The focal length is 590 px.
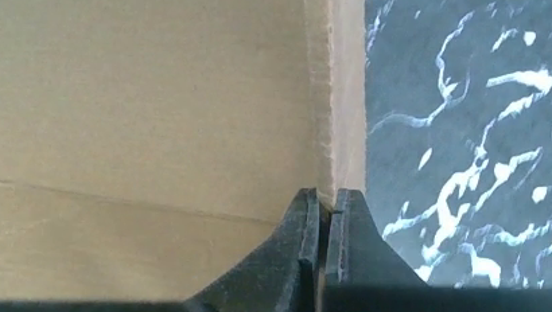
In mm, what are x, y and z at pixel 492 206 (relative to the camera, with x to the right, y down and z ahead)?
(107, 25, 277)

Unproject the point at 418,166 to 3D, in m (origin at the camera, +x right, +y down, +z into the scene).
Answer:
(0.072, 0.005, 0.288)

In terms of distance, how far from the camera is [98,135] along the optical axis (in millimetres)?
213

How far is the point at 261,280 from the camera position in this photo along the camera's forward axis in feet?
0.28

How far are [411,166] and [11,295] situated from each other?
17.9cm

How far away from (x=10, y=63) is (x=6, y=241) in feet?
0.23

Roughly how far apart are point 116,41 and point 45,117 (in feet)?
0.16

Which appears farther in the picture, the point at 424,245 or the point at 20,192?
the point at 424,245

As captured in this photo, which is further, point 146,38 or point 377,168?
point 377,168

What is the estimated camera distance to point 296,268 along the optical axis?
9.2cm

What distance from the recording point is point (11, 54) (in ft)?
0.65

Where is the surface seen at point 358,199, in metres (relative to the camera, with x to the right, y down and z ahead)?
(0.019, 0.010, 0.135)

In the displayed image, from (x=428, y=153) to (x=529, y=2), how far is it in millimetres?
114

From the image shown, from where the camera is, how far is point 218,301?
80mm

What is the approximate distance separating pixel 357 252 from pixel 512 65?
0.24 meters

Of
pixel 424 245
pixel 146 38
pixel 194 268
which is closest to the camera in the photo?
pixel 146 38

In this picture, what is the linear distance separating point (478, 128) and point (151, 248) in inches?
6.75

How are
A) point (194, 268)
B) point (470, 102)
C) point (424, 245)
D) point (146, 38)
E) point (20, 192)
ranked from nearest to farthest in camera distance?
point (146, 38), point (194, 268), point (20, 192), point (424, 245), point (470, 102)

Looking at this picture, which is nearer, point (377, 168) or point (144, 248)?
point (144, 248)

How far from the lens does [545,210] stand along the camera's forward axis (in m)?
0.27

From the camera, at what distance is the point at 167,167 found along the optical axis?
0.21m

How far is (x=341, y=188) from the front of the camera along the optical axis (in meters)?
0.14

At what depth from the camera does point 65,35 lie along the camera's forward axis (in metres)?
0.19
